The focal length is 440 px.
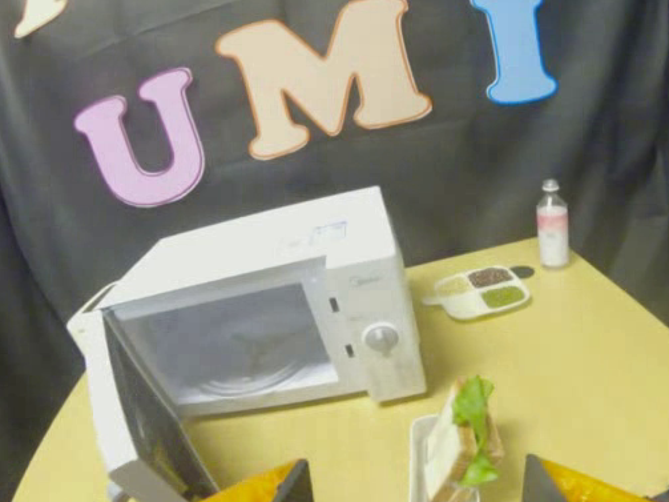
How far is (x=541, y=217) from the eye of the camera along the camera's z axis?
0.729 m

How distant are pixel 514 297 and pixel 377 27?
629 mm

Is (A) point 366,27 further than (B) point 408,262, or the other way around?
(B) point 408,262

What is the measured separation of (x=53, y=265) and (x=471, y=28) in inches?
44.59

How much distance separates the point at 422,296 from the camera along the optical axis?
0.800 meters

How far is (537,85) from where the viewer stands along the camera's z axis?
74.5 centimetres

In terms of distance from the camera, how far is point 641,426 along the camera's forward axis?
1.205 ft

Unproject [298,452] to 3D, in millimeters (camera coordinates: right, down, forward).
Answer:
(-59, 300, 512)

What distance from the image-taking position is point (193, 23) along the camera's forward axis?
0.704 m

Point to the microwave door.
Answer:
(146,420)

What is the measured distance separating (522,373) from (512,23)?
29.36 inches

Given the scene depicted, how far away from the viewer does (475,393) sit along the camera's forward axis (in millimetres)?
382

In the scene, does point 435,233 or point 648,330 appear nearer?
point 648,330

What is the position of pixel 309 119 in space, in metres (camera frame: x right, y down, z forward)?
(-0.056, -0.288, 0.788)

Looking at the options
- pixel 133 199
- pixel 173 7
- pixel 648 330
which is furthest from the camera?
pixel 133 199

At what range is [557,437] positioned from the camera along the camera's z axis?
1.337 feet

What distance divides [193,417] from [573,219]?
2.994ft

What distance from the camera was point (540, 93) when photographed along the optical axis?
75.3cm
